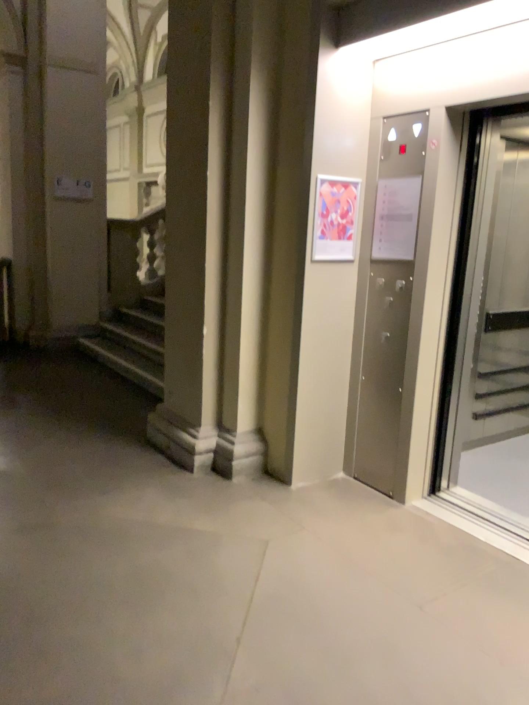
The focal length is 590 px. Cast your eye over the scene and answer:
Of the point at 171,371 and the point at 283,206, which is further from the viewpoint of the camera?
the point at 171,371

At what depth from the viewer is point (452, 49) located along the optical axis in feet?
9.17

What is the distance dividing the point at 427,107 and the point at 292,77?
2.47ft

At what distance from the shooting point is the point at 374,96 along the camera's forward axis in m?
3.22

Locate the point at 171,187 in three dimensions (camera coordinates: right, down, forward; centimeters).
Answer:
(-56, -95, 357)

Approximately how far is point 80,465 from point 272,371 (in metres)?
1.32

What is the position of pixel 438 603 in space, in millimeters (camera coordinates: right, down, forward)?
(720, 1065, 2428)

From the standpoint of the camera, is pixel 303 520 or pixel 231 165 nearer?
pixel 303 520

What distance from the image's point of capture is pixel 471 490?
3.60 m

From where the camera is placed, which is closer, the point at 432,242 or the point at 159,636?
the point at 159,636

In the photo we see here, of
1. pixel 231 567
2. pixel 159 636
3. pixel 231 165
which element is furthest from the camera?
pixel 231 165

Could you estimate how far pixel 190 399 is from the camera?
3711 mm

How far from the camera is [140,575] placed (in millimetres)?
2516

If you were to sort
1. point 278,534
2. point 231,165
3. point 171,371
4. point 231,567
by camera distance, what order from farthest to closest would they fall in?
point 171,371
point 231,165
point 278,534
point 231,567

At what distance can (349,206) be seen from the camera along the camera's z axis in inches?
132

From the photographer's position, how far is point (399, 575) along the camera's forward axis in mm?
2615

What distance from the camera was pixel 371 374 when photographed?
3.43 m

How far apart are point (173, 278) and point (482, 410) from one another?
92.2 inches

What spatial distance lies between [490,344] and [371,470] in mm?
1308

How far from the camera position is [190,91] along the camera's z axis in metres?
3.45

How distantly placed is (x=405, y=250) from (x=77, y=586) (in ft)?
7.42

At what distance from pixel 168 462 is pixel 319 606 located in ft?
5.31

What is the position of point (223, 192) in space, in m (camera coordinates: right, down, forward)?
(-0.23, -0.89, 3.43)
